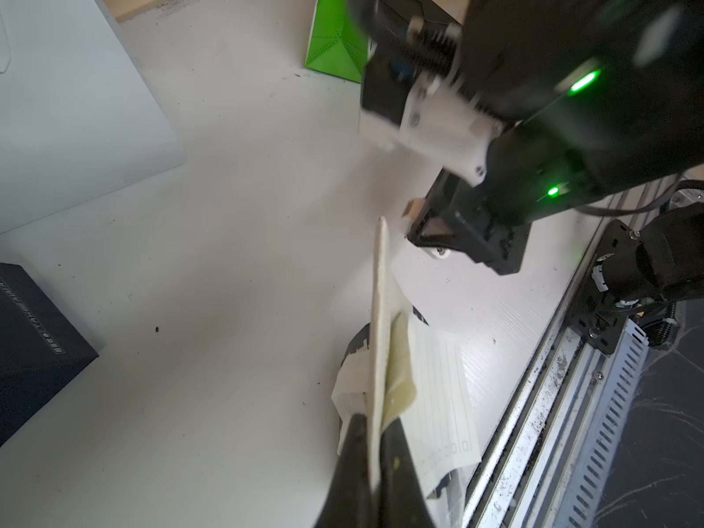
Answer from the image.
Question: Give me the depth of point [455, 284]. (Unit: metres)
Answer: About 0.366 m from the camera.

Question: What's the depth to point [378, 428]? (Unit: metres)
Answer: Roughly 0.080 m.

Question: how far away is point [163, 329] from the camera in this shot
(Unit: metres)
Answer: It's 0.318 m away.

Question: Q: distance between point [38, 449] and point [128, 437]? (Unit: metres)
Answer: Somewhere around 0.067 m.

Question: So how far away from us is point [38, 449] in this picture? (Unit: metres)
Answer: Close to 0.279 m.

Question: What's the z-distance of point [629, 462] from the camera? (Unit: metres)
Answer: It's 0.314 m away.

Question: From the camera, how far is point [123, 328]? (Unit: metres)
Answer: I'd say 0.314 m.

Question: Guess how far point [128, 437] is from the lens. (Unit: metres)
Answer: Somewhere near 0.287 m.

